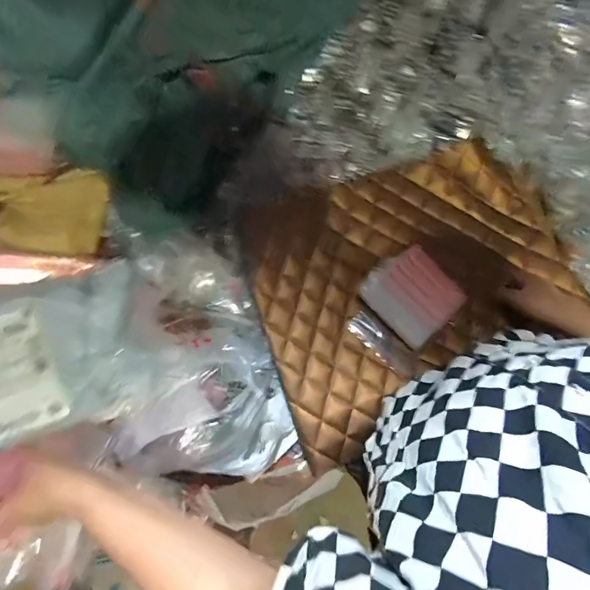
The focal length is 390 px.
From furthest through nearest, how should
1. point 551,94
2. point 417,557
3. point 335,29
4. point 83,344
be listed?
point 551,94 > point 335,29 > point 83,344 > point 417,557

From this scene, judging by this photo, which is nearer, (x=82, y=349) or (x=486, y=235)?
(x=82, y=349)

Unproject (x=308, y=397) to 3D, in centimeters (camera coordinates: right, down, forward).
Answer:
(1.9, 15.3, 58.0)

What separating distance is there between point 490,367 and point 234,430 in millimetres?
345

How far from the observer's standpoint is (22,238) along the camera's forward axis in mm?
479

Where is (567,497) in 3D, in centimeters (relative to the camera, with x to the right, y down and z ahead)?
(13.6, 10.1, 19.4)

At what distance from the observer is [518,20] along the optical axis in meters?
0.598

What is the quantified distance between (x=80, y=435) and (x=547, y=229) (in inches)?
31.52

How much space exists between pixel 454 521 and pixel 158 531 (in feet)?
0.947

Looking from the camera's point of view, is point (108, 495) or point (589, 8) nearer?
point (108, 495)

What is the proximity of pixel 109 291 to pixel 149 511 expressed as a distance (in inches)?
9.83

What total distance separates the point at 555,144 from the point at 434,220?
0.821 feet

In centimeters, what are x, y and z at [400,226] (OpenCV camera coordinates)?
(18.3, -11.8, 67.3)

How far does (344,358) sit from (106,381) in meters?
0.340

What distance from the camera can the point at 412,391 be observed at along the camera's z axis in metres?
0.436

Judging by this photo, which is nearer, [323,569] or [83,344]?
[323,569]

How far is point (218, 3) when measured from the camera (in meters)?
0.497

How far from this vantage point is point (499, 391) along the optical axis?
305mm

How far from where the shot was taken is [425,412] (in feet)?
1.163

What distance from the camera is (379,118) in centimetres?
68.1

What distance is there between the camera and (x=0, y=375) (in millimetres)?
409

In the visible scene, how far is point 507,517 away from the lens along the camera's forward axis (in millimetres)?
200

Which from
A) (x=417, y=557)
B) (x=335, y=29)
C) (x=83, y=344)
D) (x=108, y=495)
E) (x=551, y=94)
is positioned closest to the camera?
(x=417, y=557)
